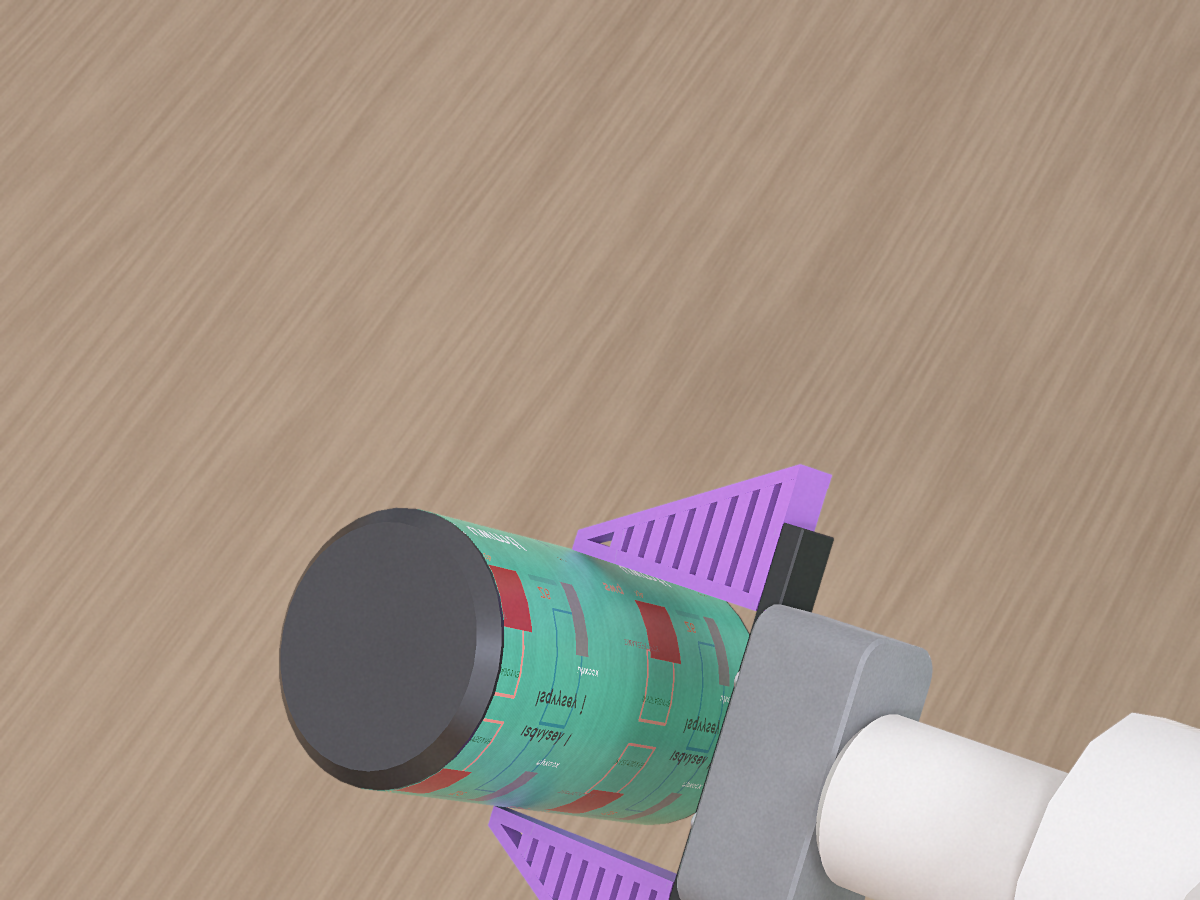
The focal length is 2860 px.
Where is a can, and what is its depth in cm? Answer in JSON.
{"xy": [505, 671], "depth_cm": 64.6}
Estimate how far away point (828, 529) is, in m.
2.140
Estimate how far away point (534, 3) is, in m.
2.511
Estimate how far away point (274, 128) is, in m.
2.423
